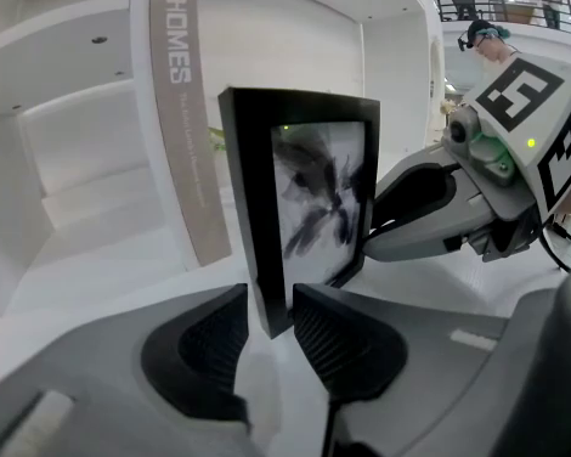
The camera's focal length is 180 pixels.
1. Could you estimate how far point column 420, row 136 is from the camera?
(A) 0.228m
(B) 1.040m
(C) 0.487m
C
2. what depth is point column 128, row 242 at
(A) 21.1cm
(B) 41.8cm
A
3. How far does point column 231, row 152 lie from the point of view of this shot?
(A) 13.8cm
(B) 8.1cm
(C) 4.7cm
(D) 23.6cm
B
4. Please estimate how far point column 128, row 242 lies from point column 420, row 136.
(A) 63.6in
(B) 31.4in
B
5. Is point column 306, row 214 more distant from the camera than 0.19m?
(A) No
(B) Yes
A
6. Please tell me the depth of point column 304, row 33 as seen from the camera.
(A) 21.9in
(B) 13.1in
B
